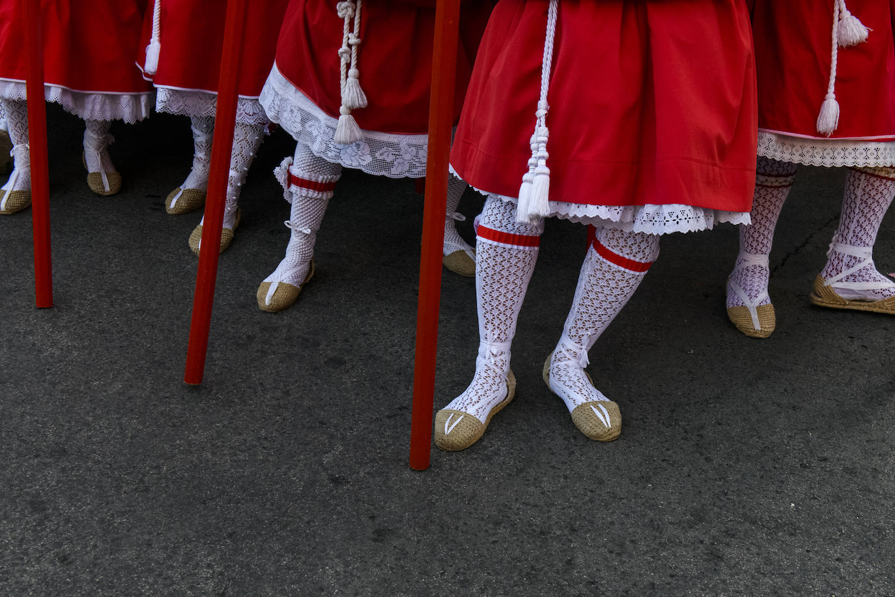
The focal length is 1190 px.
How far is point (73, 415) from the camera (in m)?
2.369
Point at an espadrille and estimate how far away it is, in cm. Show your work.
Pixel: (591, 412)
Opposite edges: (544, 368), (617, 436)
Size in pixels = sqrt((617 - 544)**2 + (436 - 368)**2) = 100 px
True size ~ 20.4 cm
Distance = focal length * true size / size in pixels = 1190 * 20.4 / 100 = 242.8 cm
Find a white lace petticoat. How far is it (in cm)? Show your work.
Pixel: (638, 214)
Opposite edges: (450, 171), (751, 222)
Size in pixels = sqrt((751 - 450)**2 + (222 - 171)**2) = 305 px
True size ~ 54.0 cm
Distance = focal length * true size / size in pixels = 1190 * 54.0 / 305 = 210.7 cm
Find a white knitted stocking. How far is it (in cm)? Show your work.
Pixel: (499, 301)
Opposite edges: (481, 421), (511, 204)
Size in pixels = sqrt((511 - 481)**2 + (421 - 204)**2) = 219 px
True size ~ 43.0 cm
Distance = focal length * true size / size in pixels = 1190 * 43.0 / 219 = 233.7 cm
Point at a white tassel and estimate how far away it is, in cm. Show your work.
Pixel: (540, 192)
Opposite edges: (538, 217), (543, 161)
Size in pixels = sqrt((543 - 538)**2 + (217 - 161)**2) = 56 px
True size ~ 9.6 cm
Distance = focal length * true size / size in pixels = 1190 * 9.6 / 56 = 204.0 cm
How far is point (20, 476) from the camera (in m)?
2.197
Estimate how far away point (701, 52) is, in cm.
205.7
